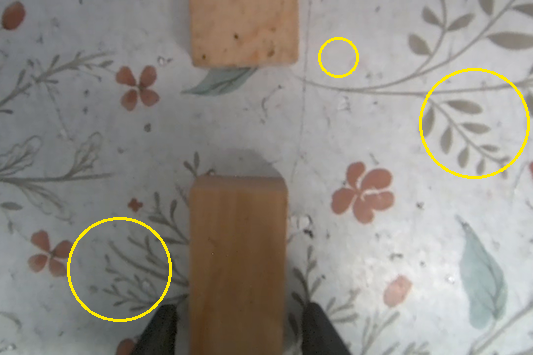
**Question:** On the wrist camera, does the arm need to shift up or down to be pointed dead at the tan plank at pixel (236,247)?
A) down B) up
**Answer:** B) up

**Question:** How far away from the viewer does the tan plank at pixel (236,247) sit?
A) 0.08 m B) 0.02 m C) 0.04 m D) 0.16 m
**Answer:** A) 0.08 m

